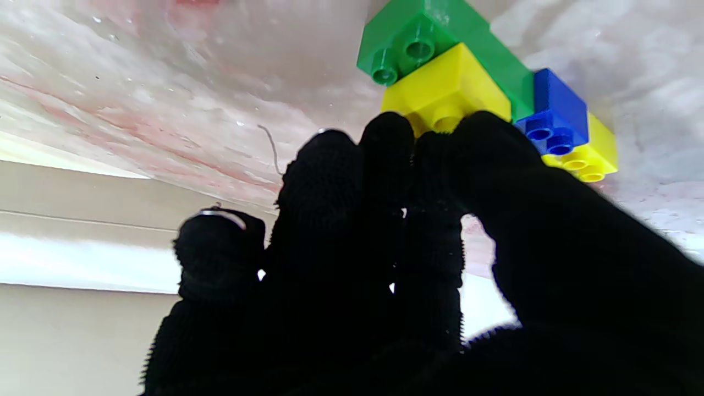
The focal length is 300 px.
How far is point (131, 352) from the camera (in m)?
0.350
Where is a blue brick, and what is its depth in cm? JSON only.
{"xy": [556, 127], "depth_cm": 12.0}
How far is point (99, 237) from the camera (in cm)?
36.1
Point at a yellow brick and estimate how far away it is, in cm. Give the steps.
Position in the image: (451, 89)
Edges: (413, 126), (490, 78)
Apparent span = sqrt((490 - 413)**2 + (126 - 78)**2) = 91 px
Real span ~ 2.9 cm
Distance from the camera = focal length * real span / apparent span = 300 * 2.9 / 91 = 9.6 cm
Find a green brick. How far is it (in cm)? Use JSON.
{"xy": [416, 28], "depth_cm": 9.1}
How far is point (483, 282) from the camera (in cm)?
67.9
